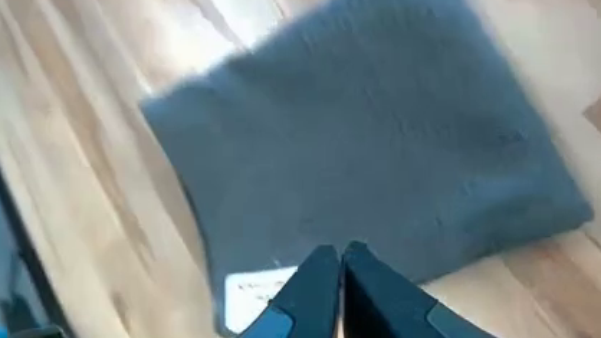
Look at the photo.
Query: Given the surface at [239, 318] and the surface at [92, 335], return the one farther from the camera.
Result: The surface at [92, 335].
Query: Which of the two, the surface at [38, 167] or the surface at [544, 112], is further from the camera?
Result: The surface at [38, 167].
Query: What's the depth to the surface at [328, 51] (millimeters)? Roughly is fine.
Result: 333 mm.
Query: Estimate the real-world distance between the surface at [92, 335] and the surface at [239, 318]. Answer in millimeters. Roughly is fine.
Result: 147 mm.
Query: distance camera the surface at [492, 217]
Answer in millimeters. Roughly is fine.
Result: 275 mm.
